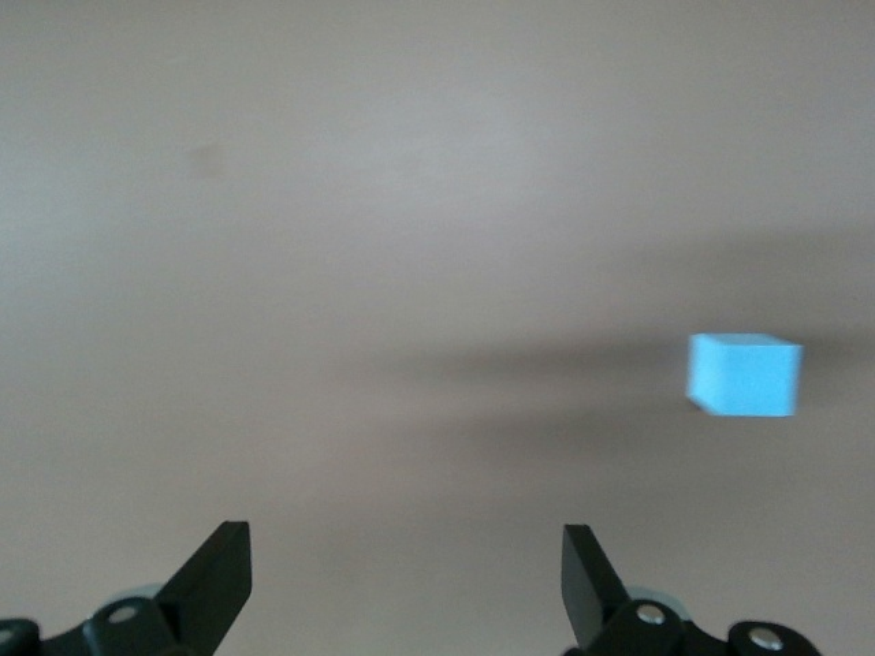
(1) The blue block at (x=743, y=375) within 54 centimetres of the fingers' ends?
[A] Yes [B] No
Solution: [A] Yes
